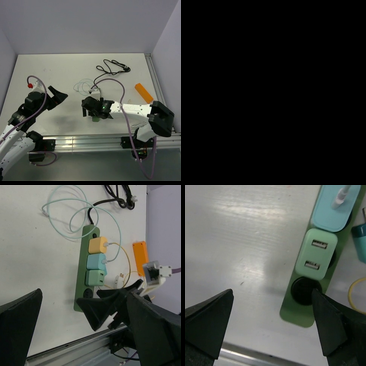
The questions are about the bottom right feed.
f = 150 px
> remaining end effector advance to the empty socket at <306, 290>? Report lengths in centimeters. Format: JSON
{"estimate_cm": 1.8}
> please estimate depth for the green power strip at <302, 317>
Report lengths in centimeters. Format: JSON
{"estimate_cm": 18.7}
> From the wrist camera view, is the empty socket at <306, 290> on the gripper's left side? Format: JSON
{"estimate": false}
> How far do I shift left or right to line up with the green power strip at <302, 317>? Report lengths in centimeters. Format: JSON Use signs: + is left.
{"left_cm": -3.7}
